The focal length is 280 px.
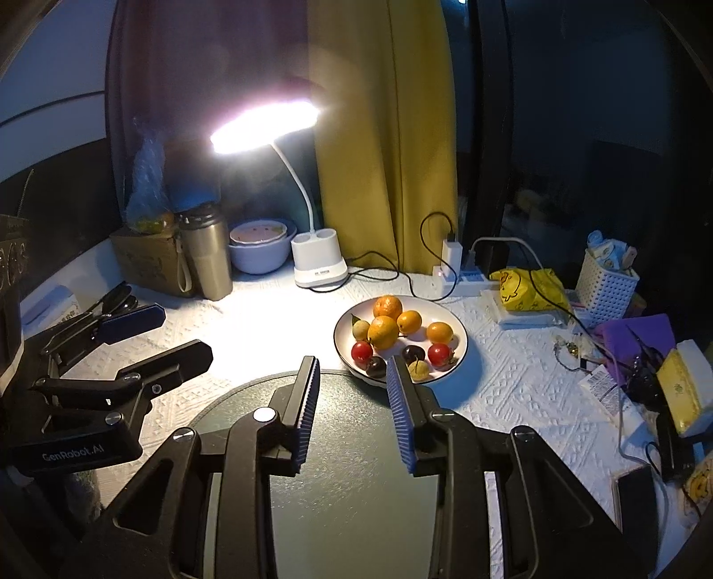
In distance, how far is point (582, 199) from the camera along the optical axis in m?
0.422

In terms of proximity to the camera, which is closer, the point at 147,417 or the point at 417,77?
the point at 147,417

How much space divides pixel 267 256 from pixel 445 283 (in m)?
0.333

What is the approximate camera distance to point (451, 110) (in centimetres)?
32.5

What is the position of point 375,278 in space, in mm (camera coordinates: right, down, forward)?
(43, -25, 538)

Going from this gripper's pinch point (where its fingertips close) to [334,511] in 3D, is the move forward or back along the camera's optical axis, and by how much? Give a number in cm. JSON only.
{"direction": "forward", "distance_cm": 5.4}

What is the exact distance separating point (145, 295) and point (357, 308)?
18.18 inches

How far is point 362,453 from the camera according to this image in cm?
23.7

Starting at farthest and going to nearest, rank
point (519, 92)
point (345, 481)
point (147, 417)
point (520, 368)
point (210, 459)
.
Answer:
point (519, 92) → point (520, 368) → point (147, 417) → point (345, 481) → point (210, 459)

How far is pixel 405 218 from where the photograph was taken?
490mm

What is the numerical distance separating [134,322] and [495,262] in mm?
510

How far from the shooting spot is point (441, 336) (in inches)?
13.67

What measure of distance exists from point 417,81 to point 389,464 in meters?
0.508

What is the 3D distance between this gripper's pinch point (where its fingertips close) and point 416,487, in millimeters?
171

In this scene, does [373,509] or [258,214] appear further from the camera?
[258,214]

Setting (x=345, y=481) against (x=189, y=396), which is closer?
(x=345, y=481)

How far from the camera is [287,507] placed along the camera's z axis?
0.605 ft

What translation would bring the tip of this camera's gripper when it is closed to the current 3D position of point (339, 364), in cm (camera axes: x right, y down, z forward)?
(-1.9, 5.9, 21.8)

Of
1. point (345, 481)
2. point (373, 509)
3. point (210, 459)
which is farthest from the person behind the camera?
point (345, 481)

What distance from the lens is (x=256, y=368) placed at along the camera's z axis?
1.106 ft

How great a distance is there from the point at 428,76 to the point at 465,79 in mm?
124

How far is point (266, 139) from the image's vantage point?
33.9 cm

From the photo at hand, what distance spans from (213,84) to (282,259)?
1.436ft

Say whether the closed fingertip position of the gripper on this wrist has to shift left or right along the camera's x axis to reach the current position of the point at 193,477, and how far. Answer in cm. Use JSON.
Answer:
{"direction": "left", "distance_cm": 4.3}

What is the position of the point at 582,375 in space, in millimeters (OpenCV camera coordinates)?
(327, 120, 276)

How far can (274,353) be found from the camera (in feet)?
1.192

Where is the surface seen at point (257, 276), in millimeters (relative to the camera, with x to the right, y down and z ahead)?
(-198, -31, 544)
